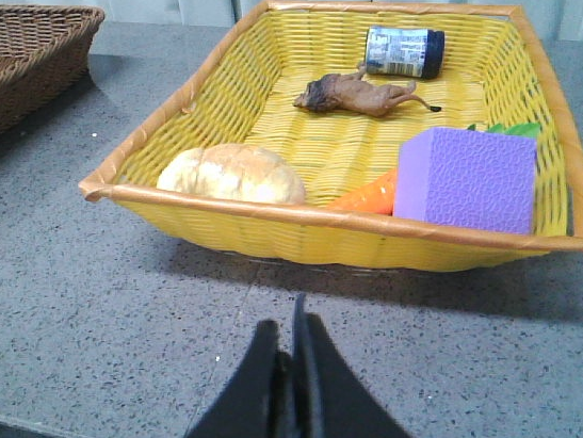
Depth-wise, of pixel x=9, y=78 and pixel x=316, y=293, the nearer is pixel x=316, y=293.
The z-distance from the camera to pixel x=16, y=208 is 41.9 cm.
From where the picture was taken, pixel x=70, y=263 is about 36.3 cm away.
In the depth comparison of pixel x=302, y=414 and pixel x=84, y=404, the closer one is pixel x=302, y=414.
